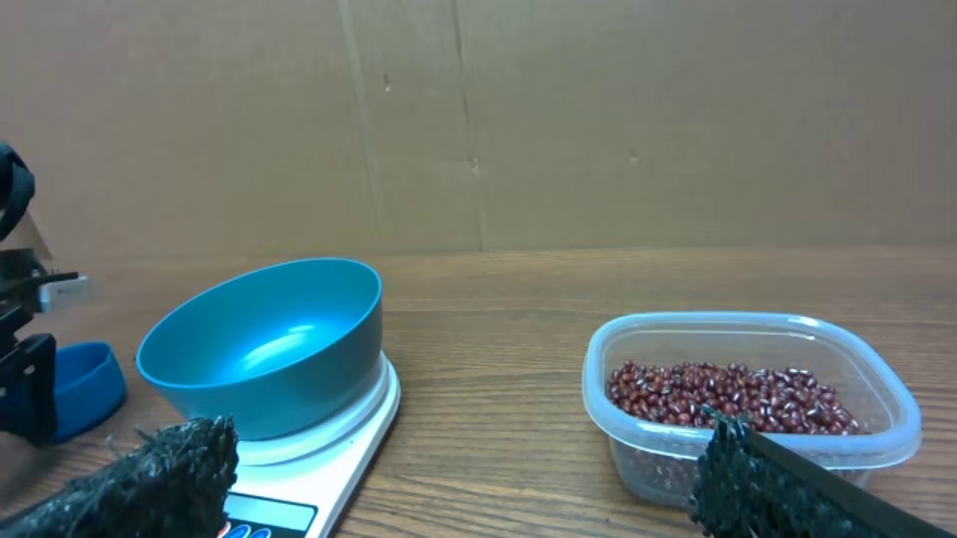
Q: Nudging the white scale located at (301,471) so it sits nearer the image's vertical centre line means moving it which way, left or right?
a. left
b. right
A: b
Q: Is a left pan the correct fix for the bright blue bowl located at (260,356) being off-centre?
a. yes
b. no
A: a
